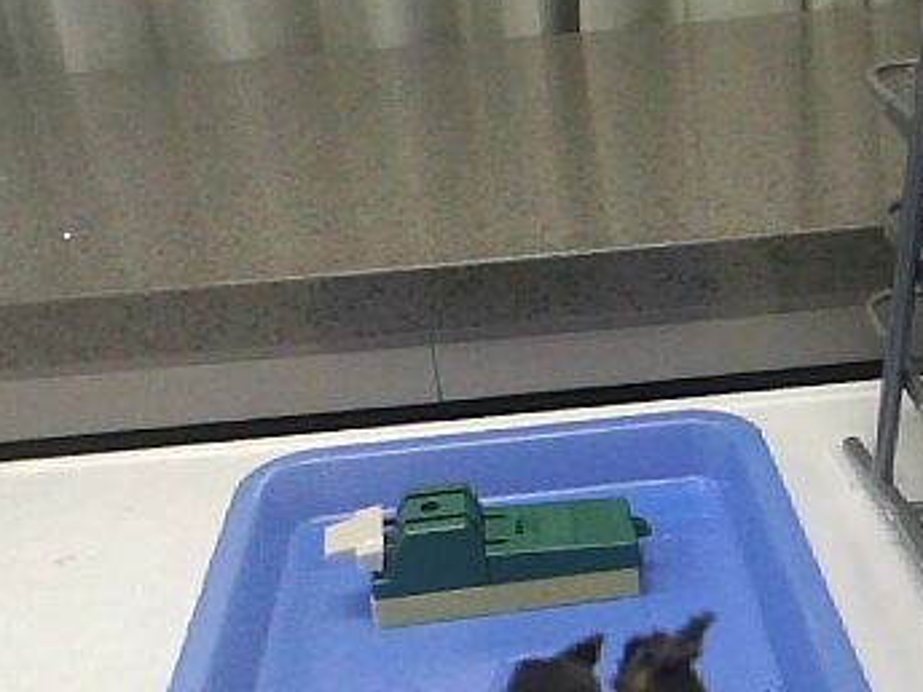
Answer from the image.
The true width of the green component is 1.9 inches.
The true length of the green component, not its pixel size, is 4.6 inches.
The camera is separated from the green component by 22.6 inches.
